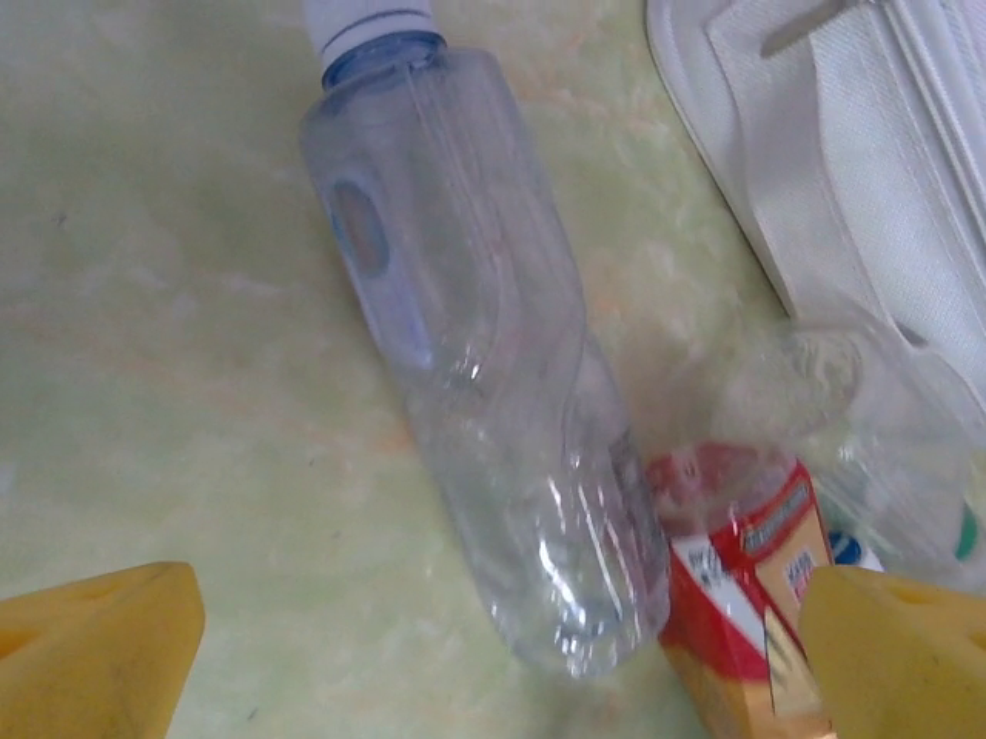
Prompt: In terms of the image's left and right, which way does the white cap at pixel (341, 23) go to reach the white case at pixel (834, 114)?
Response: right

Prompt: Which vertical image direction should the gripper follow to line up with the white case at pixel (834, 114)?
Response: up

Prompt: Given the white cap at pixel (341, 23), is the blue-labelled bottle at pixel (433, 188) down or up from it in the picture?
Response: down

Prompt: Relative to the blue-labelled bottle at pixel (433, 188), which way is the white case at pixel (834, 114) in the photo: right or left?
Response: right

